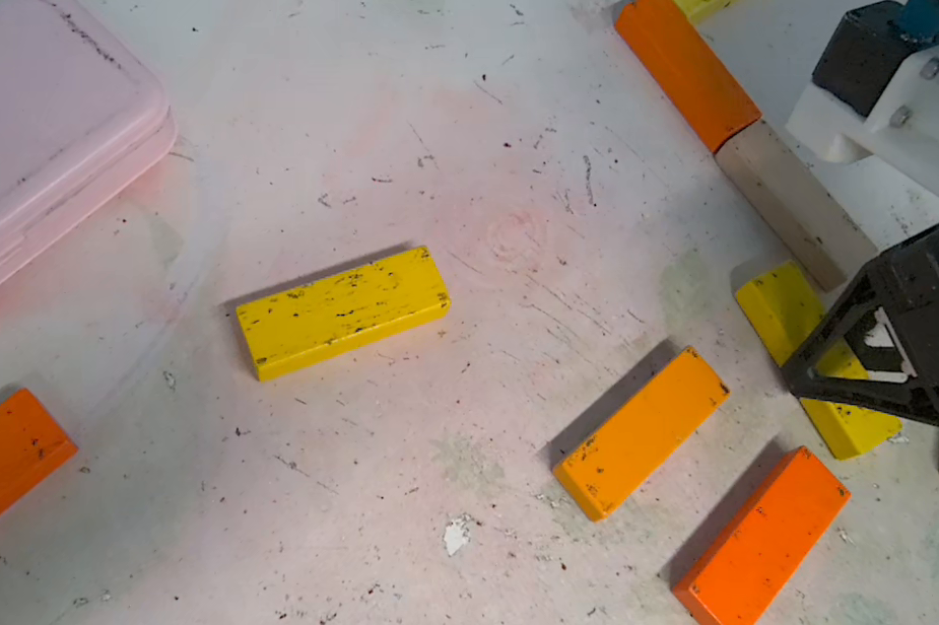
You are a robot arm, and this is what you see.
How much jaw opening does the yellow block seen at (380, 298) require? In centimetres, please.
3.1 cm

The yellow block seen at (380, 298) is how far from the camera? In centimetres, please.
29.6 cm

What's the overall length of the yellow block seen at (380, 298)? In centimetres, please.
8.7 cm

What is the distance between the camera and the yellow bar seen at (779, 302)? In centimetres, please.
32.7 cm

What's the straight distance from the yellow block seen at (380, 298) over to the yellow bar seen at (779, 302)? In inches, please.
7.6 in

